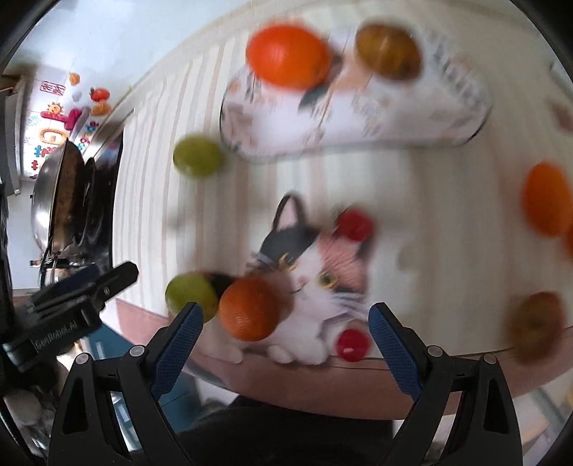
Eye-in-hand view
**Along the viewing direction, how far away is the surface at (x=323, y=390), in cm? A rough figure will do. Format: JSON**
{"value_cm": 19}

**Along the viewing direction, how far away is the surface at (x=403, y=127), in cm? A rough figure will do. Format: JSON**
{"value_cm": 16}

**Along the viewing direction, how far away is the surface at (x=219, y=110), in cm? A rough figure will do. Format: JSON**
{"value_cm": 26}

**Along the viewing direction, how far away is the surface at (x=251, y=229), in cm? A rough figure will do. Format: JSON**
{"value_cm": 23}

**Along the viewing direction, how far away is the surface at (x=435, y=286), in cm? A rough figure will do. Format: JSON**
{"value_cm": 15}

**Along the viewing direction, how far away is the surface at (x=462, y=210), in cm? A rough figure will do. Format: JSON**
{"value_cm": 14}

